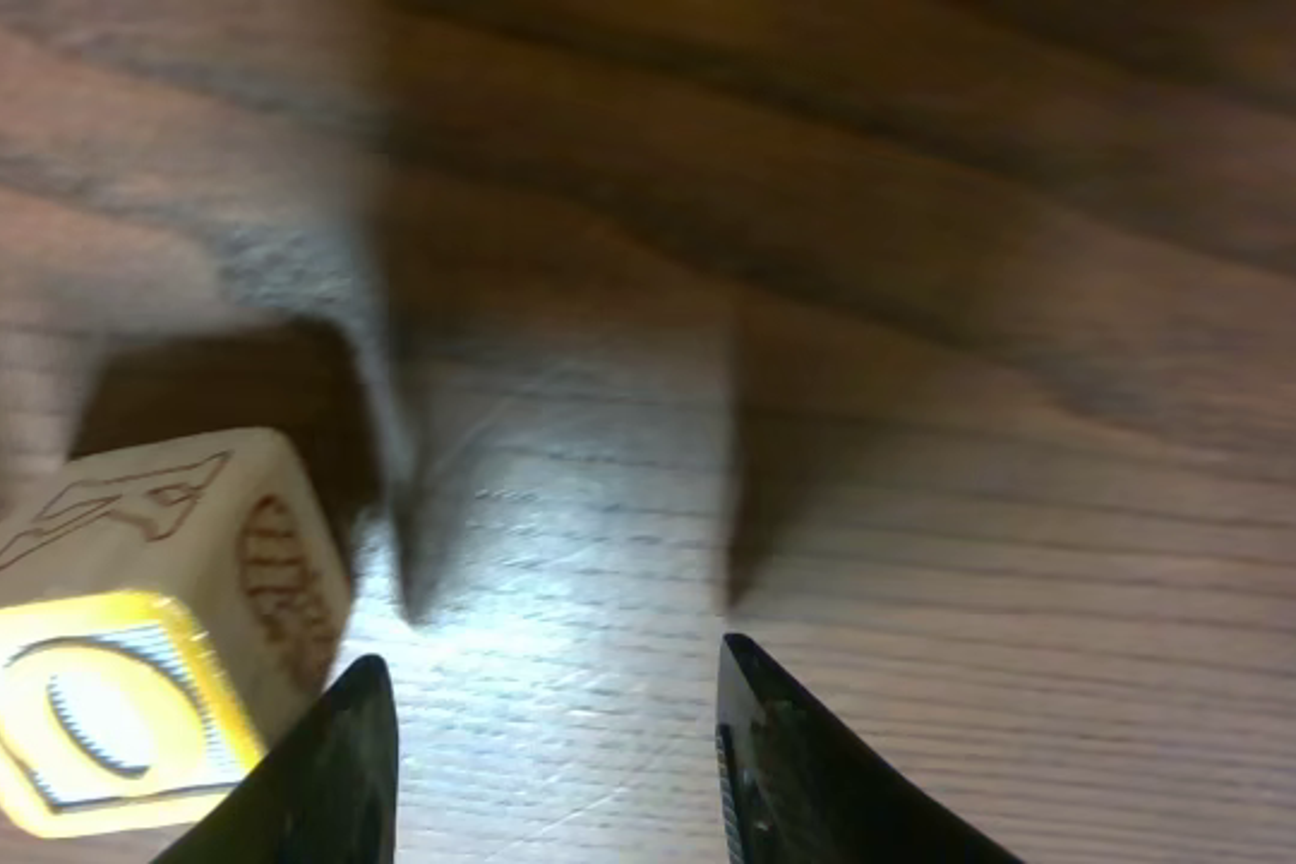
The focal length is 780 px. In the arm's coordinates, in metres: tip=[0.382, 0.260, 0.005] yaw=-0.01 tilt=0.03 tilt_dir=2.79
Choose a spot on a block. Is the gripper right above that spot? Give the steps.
Block: at (114, 661)
Going straight down, the gripper lands at: (536, 643)
Gap right in the picture ≈ -0.037 m
Gap up in the picture ≈ 0.023 m (measured in the arm's xy plane; from this camera angle, the point appears below the landing spot)
Picture right, in the arm's axes = (cos(yaw), sin(yaw)) = (cos(-0.01), sin(-0.01)) = (1.000, -0.010)
Picture up, in the arm's axes = (-sin(yaw), cos(yaw)) = (0.010, 1.000)
Move = gap right × picture right + gap up × picture up = -0.037 × (1.000, -0.010) + 0.023 × (0.010, 1.000) = (-0.037, 0.023) m
Target = tip + move = (0.382, 0.260) + (-0.037, 0.023) = (0.345, 0.283) m
Length of the move = √((-0.037)² + 0.023²) = 0.044 m
Lined up (within 0.02 m)? 0.044 ≥ 0.02, so no
